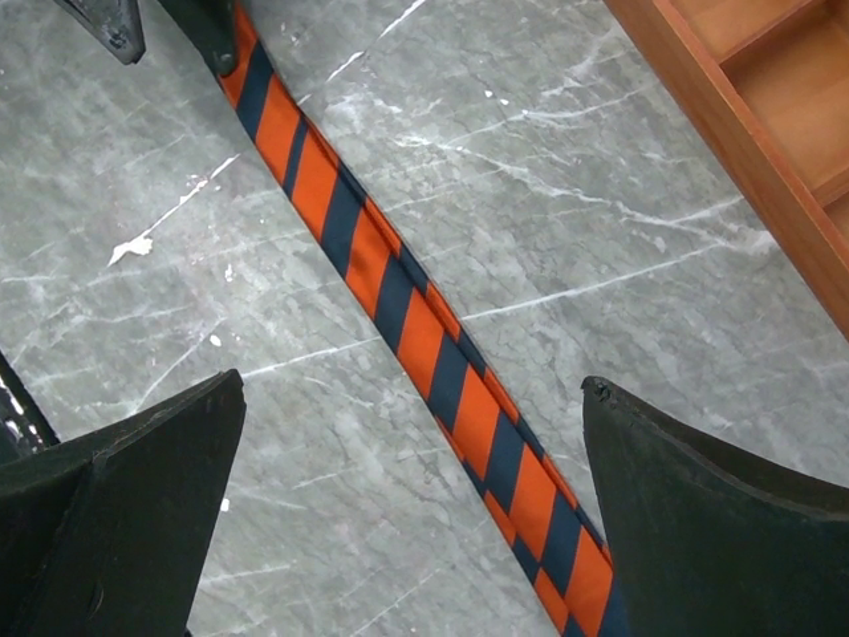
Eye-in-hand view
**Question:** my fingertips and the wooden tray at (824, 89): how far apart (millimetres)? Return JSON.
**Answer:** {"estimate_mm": 304}

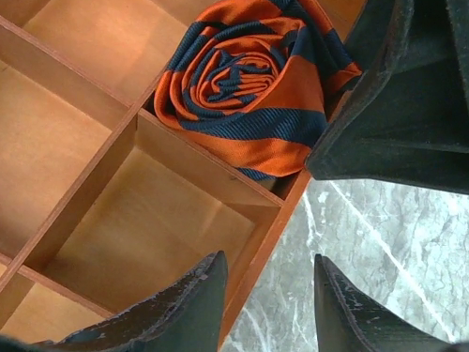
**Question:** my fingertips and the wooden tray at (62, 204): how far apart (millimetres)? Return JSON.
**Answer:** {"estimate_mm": 92}

